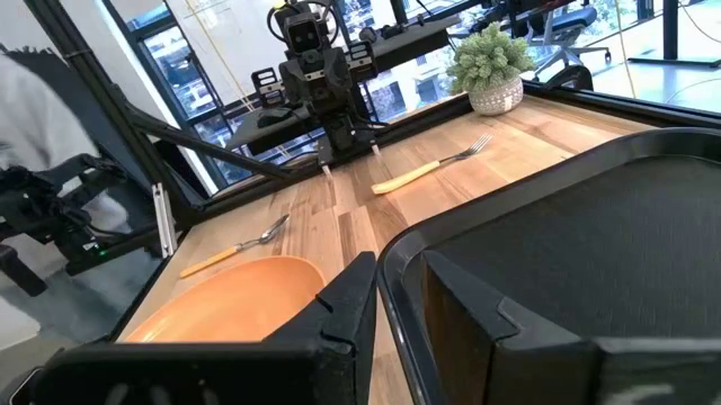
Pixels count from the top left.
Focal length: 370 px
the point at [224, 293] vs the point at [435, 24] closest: point at [224, 293]
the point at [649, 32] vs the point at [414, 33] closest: point at [414, 33]
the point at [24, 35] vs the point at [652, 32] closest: point at [24, 35]
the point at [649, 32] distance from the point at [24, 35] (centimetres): 482
